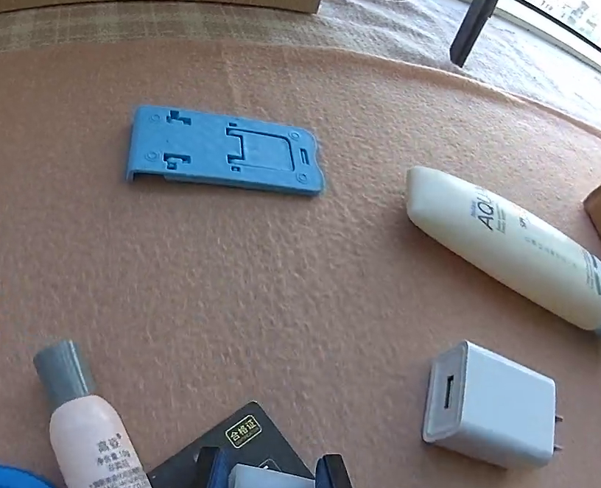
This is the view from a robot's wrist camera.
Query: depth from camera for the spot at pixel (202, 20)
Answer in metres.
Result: Approx. 0.241 m
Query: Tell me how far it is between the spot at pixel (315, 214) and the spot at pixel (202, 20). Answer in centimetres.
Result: Approx. 15.0 cm
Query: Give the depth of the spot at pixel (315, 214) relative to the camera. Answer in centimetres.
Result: Approx. 18.0 cm
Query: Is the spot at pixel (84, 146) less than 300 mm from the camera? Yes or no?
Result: Yes
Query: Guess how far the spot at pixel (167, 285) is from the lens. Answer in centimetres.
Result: Approx. 14.3 cm
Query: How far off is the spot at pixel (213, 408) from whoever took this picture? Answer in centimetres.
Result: Approx. 12.6 cm
